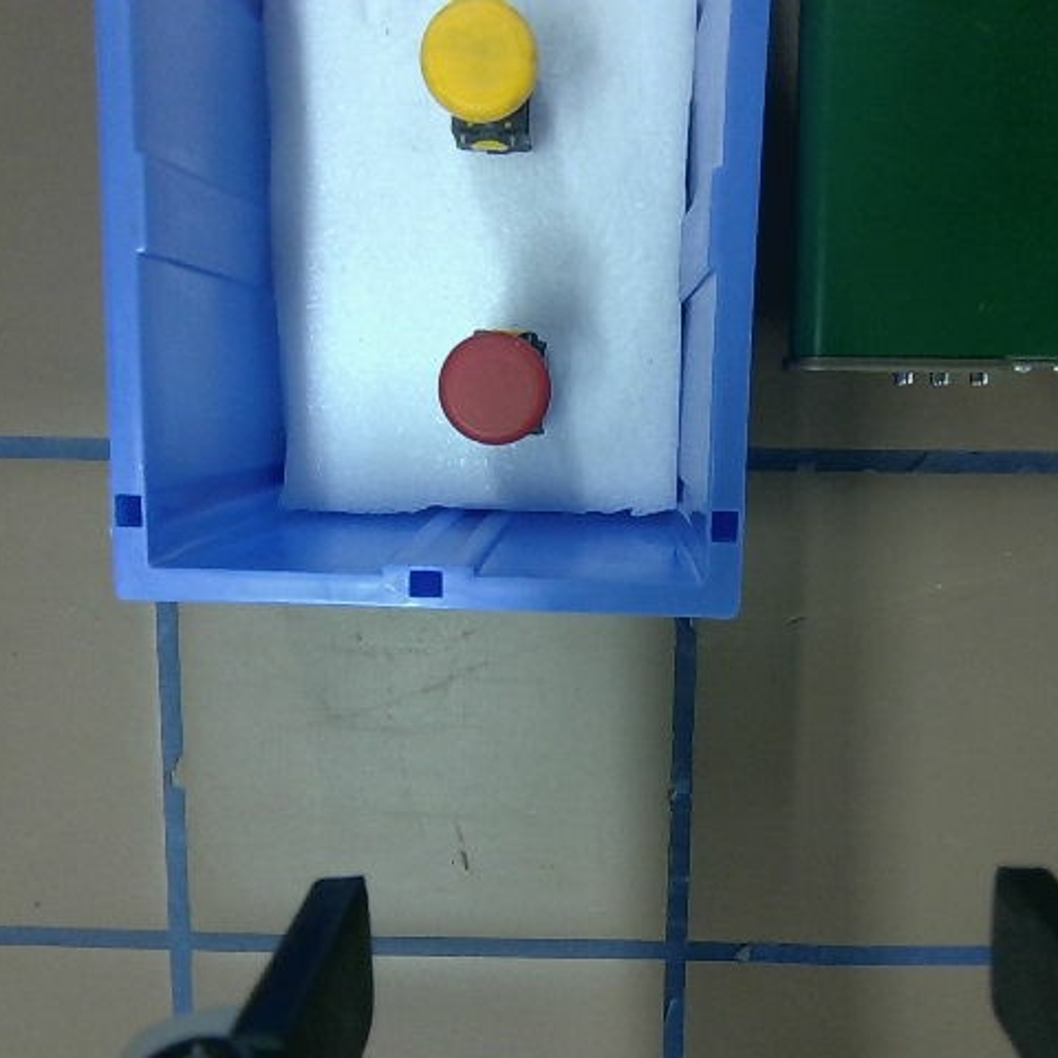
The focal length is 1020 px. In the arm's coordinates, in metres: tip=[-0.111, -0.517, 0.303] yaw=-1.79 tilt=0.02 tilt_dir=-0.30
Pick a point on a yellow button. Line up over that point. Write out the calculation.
Yellow button: pixel (477, 58)
Spot straight below the gripper: (626, 592)
Gap right in the image: about -0.049 m
Gap up in the image: about 0.195 m
Image right, in the arm's axes = (cos(yaw), sin(yaw)) = (cos(-1.79), sin(-1.79)) = (-0.217, -0.976)
Image up, in the arm's axes = (-sin(yaw), cos(yaw)) = (0.976, -0.217)
Move = gap right * image right + gap up * image up = -0.049 * (-0.217, -0.976) + 0.195 * (0.976, -0.217) = (0.201, 0.006) m
Goal = tip + move = (-0.111, -0.517) + (0.201, 0.006) = (0.090, -0.511) m
Length of the move = sqrt(0.201^2 + 0.006^2) = 0.201 m
Lined up to begin with (within 0.02 m)? 0.201 >= 0.02, so no
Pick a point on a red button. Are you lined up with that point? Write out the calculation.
Red button: pixel (494, 386)
Spot straight below the gripper: (626, 592)
Gap right in the image: about -0.045 m
Gap up in the image: about 0.089 m
Image right, in the arm's axes = (cos(yaw), sin(yaw)) = (cos(-1.79), sin(-1.79)) = (-0.217, -0.976)
Image up, in the arm's axes = (-sin(yaw), cos(yaw)) = (0.976, -0.217)
Move = gap right * image right + gap up * image up = -0.045 * (-0.217, -0.976) + 0.089 * (0.976, -0.217) = (0.097, 0.025) m
Goal = tip + move = (-0.111, -0.517) + (0.097, 0.025) = (-0.014, -0.492) m
Length of the move = sqrt(0.097^2 + 0.025^2) = 0.100 m
Lined up (within 0.02 m)? 0.100 >= 0.02, so no
